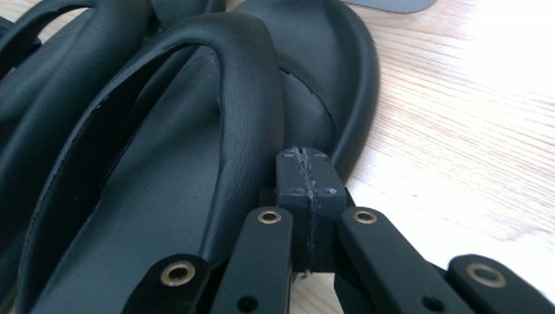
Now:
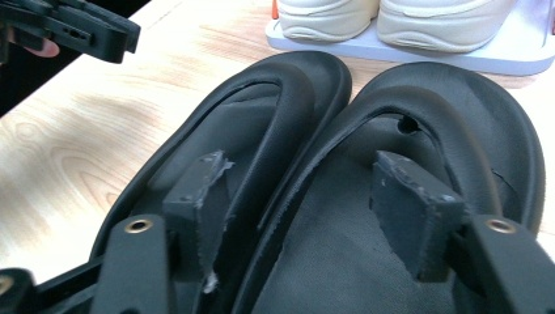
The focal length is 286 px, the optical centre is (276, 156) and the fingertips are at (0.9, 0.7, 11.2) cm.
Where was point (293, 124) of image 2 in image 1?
[102, 55]
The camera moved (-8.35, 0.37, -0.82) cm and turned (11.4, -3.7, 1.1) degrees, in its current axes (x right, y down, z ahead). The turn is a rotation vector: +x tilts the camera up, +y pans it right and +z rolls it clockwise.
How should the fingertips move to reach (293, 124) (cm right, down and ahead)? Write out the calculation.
Same point in image 1: (102, 55)
Lens distortion: small
With the camera's turn undone = (102, 55) rotated by (-11.4, 3.7, -1.1) degrees = (132, 121)
Shift in x = 132 - 293 = -161 px
Pixels from centre = 132 - 276 = -144 px
Depth = (focal length · move right - pixels from centre · move ahead) / shift = (286 · (-8.35) - (-144) · (-0.82)) / (-161) = (-2388.1 - 118.08) / (-161) = -2506.18 / (-161) = 15.6 cm
Right of the camera = (x - centre x) · depth / focal length = (293 - 276) · 15.6 / 286 = 0.9 cm
Down from the camera = (y - centre y) · depth / focal length = (124 - 156) · 15.6 / 286 = -1.7 cm
Offset = (right, down, depth) - fingertips = (0.9, -1.7, 15.6) - (0.9, 0.7, 11.2) = (0.0, -2.4, 4.4) cm
Between the fingers? no
